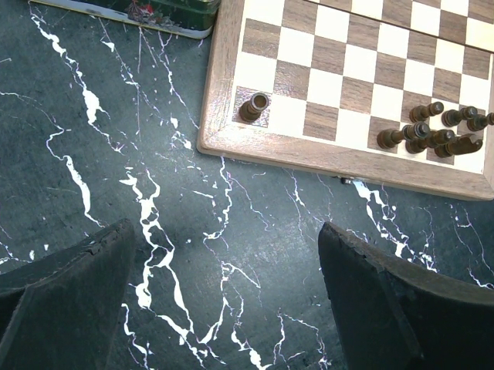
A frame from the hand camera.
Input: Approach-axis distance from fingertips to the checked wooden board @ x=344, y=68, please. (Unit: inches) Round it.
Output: It's 7 inches.
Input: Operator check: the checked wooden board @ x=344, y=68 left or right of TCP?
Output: I'm going with right.
